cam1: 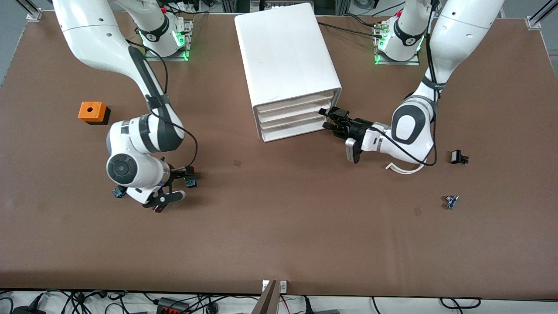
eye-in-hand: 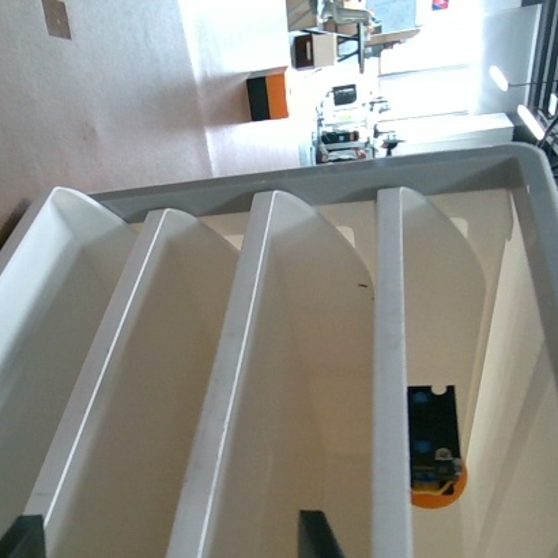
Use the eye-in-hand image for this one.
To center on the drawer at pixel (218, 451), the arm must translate right.
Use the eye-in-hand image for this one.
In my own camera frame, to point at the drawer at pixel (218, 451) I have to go up.
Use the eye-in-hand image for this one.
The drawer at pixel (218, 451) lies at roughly 18.9 centimetres from the camera.
